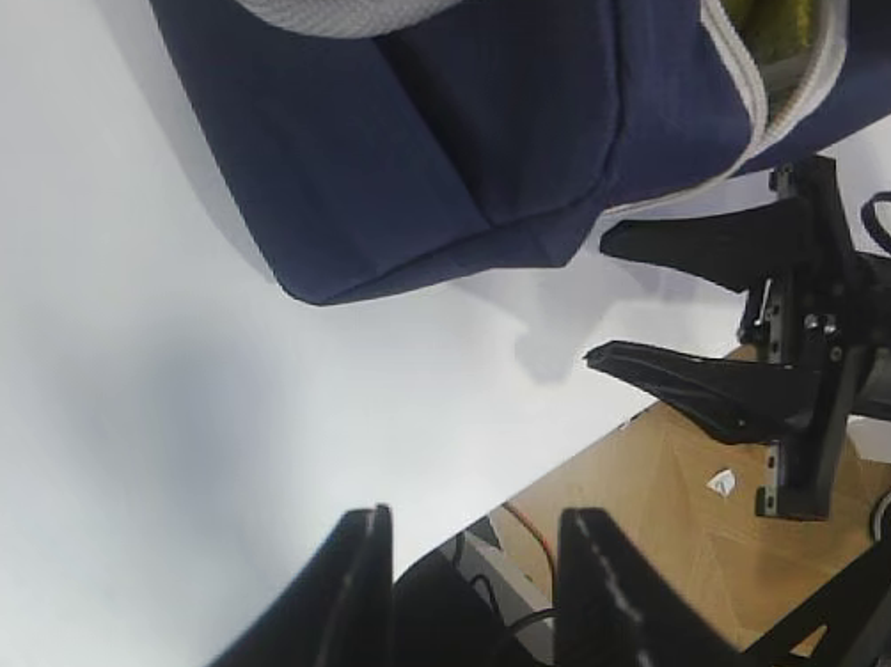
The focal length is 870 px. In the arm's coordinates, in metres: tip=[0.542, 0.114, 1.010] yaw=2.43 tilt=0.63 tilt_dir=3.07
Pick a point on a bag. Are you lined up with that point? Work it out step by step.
Bag: pixel (458, 144)
Where the gripper would land if lowered vertically: (155, 423)
Gap right in the picture ≈ 0.040 m
Gap up in the picture ≈ 0.077 m
Picture right, in the arm's axes = (cos(yaw), sin(yaw)) = (cos(2.43), sin(2.43)) = (-0.757, 0.653)
Picture up, in the arm's axes = (-sin(yaw), cos(yaw)) = (-0.653, -0.757)
Move = gap right × picture right + gap up × picture up = 0.040 × (-0.757, 0.653) + 0.077 × (-0.653, -0.757) = (-0.081, -0.032) m
Goal = tip + move = (0.542, 0.114) + (-0.081, -0.032) = (0.461, 0.082) m
Distance to move = √((-0.081)² + (-0.032)²) = 0.087 m
Lined up (within 0.02 m)? 0.087 ≥ 0.02, so no
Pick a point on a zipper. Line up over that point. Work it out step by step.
Zipper: pixel (829, 43)
Where the gripper would land if lowered vertically: (155, 423)
Gap right in the picture ≈ 0.136 m
Gap up in the picture ≈ 0.110 m
Picture right, in the arm's axes = (cos(yaw), sin(yaw)) = (cos(2.43), sin(2.43)) = (-0.757, 0.653)
Picture up, in the arm's axes = (-sin(yaw), cos(yaw)) = (-0.653, -0.757)
Move = gap right × picture right + gap up × picture up = 0.136 × (-0.757, 0.653) + 0.110 × (-0.653, -0.757) = (-0.175, 0.006) m
Goal = tip + move = (0.542, 0.114) + (-0.175, 0.006) = (0.367, 0.120) m
Distance to move = √((-0.175)² + 0.006²) = 0.175 m
Lined up already (within 0.02 m)? 0.175 ≥ 0.02, so no
